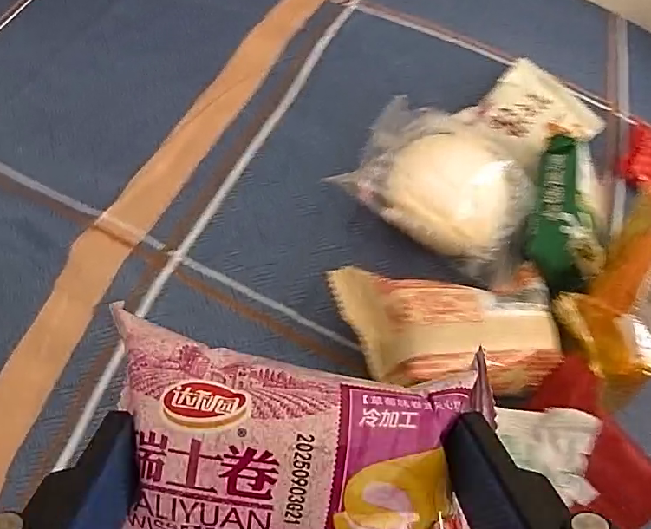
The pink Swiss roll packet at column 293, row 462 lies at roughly 9.8 cm from the camera.
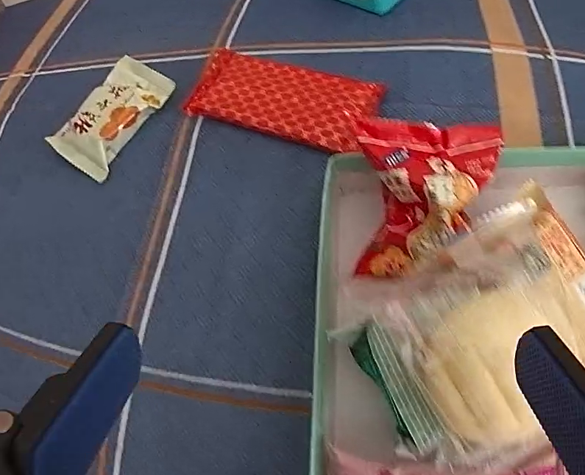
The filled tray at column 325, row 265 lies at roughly 20.3 cm from the camera.
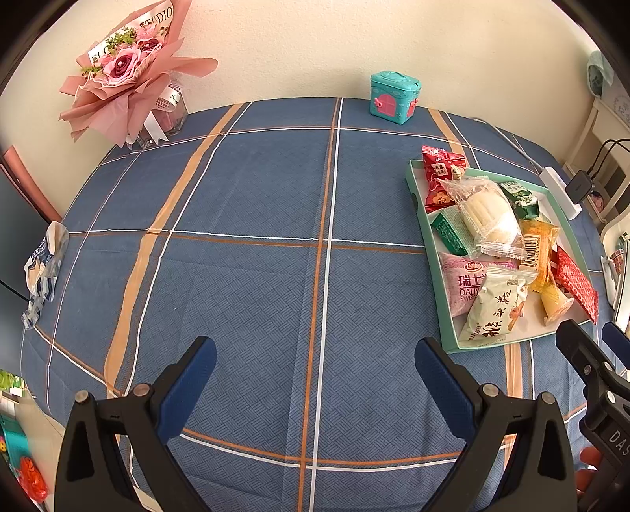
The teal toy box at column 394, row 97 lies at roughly 31.7 cm from the camera.
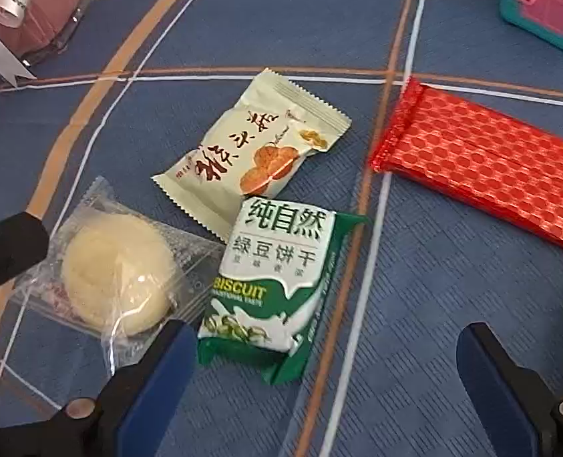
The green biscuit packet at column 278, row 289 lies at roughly 15.5 cm from the camera.
